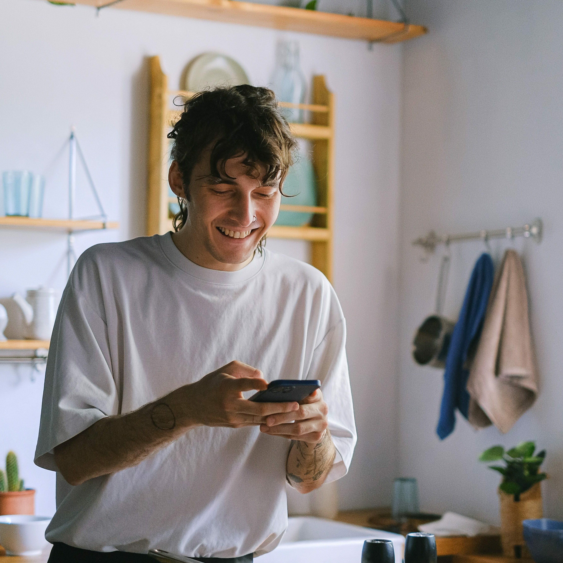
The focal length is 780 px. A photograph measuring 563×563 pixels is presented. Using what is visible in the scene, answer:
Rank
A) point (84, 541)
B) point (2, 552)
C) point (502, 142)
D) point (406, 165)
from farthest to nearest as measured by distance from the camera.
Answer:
point (406, 165) → point (502, 142) → point (2, 552) → point (84, 541)

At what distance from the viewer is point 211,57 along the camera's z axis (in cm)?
273

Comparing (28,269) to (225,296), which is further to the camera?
(28,269)

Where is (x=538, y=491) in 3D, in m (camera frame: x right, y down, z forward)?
(0.73, 0.60, 2.23)

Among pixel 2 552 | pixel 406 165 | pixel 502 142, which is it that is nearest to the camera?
pixel 2 552

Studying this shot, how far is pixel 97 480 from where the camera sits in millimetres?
1171

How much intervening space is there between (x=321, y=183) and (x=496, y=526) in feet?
4.36

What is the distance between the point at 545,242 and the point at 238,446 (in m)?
1.48

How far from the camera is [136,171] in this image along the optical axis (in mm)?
2670

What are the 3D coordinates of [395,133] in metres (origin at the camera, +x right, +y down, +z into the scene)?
(0.45, -0.58, 3.08)

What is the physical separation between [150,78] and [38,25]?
1.28 feet

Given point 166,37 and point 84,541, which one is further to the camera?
point 166,37

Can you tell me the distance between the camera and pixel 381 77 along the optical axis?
10.0 feet

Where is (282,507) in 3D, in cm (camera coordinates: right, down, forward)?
(0, 37, 129)

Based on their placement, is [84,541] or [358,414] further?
[358,414]

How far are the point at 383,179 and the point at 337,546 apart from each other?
4.75ft

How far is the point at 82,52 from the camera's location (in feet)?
8.48

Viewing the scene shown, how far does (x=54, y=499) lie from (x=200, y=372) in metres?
1.49

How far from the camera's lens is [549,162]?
238cm

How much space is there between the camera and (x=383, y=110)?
3.06 meters

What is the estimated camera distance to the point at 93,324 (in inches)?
46.5

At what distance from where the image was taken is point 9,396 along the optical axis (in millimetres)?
2471

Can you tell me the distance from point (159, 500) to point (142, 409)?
18 centimetres
